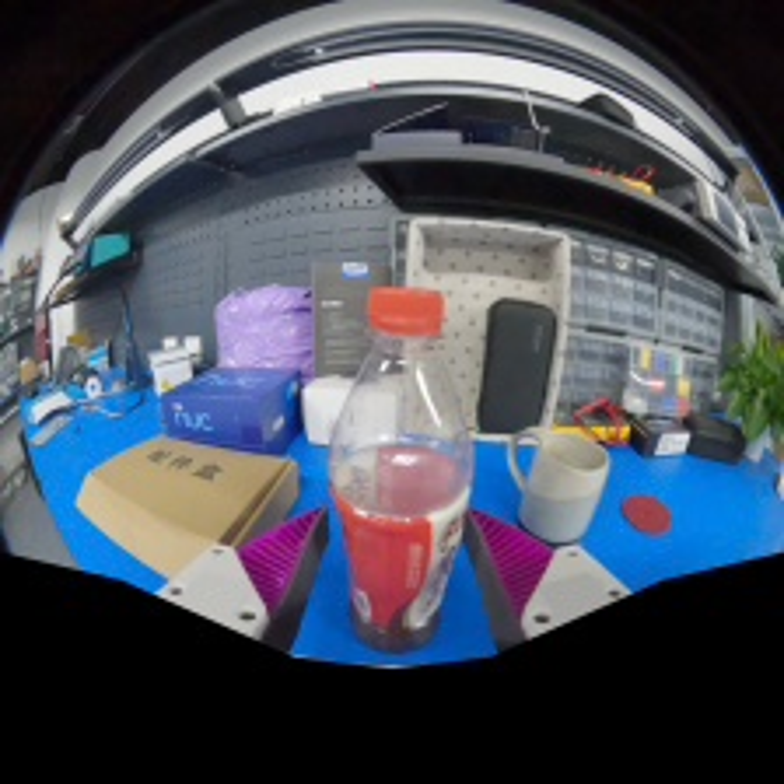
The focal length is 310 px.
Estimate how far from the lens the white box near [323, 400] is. 45.3 centimeters
